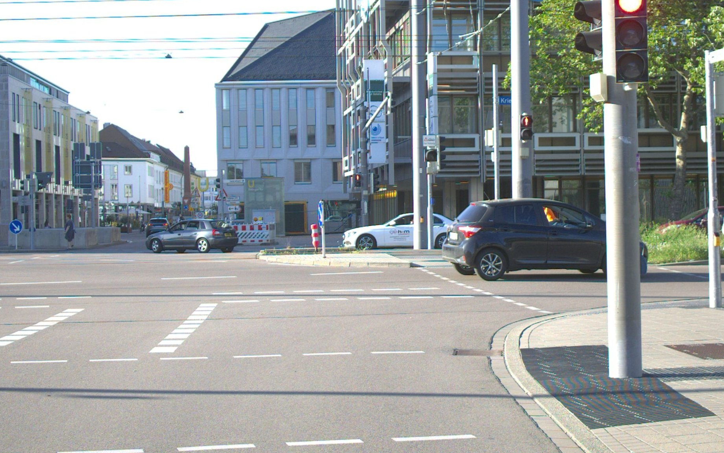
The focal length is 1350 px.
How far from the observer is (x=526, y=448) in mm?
8444

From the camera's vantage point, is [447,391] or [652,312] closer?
[447,391]

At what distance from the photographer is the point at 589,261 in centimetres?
2514

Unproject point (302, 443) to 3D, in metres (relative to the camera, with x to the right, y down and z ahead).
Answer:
(-0.38, 1.39, 8.66)

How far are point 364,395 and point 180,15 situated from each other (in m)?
27.7

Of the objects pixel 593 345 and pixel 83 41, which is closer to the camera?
pixel 593 345

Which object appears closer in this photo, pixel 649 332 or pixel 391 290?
pixel 649 332

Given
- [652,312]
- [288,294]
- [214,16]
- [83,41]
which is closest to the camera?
[652,312]

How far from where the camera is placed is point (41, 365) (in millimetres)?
12540

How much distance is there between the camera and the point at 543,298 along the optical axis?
837 inches

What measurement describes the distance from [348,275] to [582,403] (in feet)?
54.1

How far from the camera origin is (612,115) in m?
62.5

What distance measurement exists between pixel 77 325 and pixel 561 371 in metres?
7.33

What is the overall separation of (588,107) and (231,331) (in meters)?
53.6

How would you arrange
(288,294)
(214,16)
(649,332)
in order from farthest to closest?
(214,16)
(288,294)
(649,332)

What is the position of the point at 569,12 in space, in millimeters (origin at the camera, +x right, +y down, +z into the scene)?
(9037, -9256, 58694)

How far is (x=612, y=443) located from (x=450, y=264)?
1619 centimetres

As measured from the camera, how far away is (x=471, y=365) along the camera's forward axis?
41.7 ft

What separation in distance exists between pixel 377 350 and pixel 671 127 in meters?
55.3

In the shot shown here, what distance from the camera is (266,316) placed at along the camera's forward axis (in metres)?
18.3

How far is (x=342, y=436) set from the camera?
8.79m

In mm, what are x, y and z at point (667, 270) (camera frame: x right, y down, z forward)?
(6208, 887, 27384)

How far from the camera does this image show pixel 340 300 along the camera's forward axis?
2048cm
